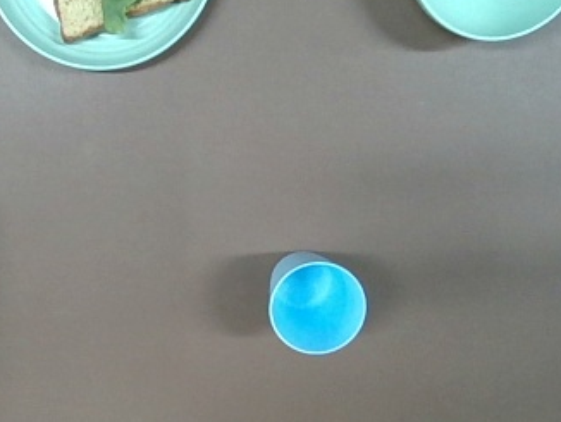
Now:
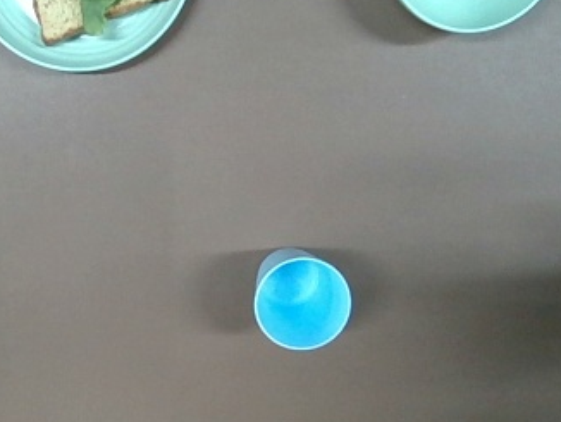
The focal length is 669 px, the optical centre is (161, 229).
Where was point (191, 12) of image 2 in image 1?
[212, 13]
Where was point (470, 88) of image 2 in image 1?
[489, 96]
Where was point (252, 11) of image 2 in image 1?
[272, 13]
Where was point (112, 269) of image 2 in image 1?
[126, 269]
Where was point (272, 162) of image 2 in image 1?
[289, 165]
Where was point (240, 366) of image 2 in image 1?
[251, 368]
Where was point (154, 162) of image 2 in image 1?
[170, 163]
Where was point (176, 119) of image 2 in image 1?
[194, 120]
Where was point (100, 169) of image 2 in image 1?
[116, 168]
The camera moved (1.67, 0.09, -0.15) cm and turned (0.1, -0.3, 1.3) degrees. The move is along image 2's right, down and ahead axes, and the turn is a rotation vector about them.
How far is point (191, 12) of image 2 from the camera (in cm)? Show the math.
Same point in image 1: (212, 13)
Lens distortion: small
With the camera's turn undone = (212, 13) rotated by (-0.1, 0.3, -1.3) degrees = (211, 13)
Shift in x = 211 - 191 = 20 px
Pixels from centre = 211 - 161 = 50 px
Depth = (focal length * move right - pixels from centre * move ahead) / shift = (669 * 1.67 - 50 * (-0.15)) / 20 = (1117.23 - (-7.5)) / 20 = 1124.73 / 20 = 56.2 cm
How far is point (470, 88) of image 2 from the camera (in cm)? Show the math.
Same point in image 1: (489, 96)
Lens distortion: small
With the camera's turn undone = (489, 96) rotated by (-0.1, 0.3, -1.3) degrees = (490, 89)
Shift in x = 490 - 470 = 20 px
Pixels from centre = 490 - 161 = 329 px
Depth = (focal length * move right - pixels from centre * move ahead) / shift = (669 * 1.67 - 329 * (-0.15)) / 20 = (1117.23 - (-49.35)) / 20 = 1166.58 / 20 = 58.3 cm
